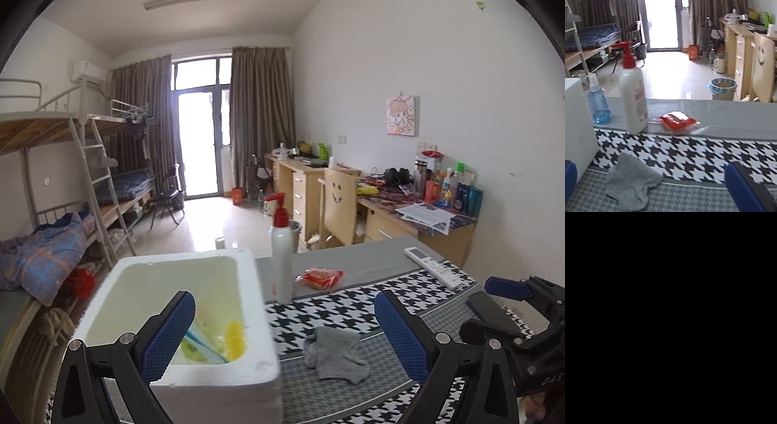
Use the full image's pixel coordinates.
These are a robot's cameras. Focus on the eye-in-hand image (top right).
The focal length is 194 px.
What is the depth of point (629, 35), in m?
3.142
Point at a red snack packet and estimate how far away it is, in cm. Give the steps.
Pixel: (677, 122)
Edges: (663, 126), (689, 117)
Apparent span = √((689 - 663)² + (126 - 117)²) = 28 px
True span ≈ 6.1 cm
Depth = focal length · true span / apparent span = 194 · 6.1 / 28 = 42.3 cm
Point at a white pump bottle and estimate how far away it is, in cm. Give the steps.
Pixel: (633, 99)
Edges: (626, 42), (638, 133)
Apparent span = √((638 - 626)² + (133 - 42)²) = 92 px
True span ≈ 19.7 cm
Depth = focal length · true span / apparent span = 194 · 19.7 / 92 = 41.5 cm
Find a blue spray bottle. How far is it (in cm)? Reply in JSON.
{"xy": [598, 103], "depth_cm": 46.5}
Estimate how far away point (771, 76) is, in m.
0.872
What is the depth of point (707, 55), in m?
3.206
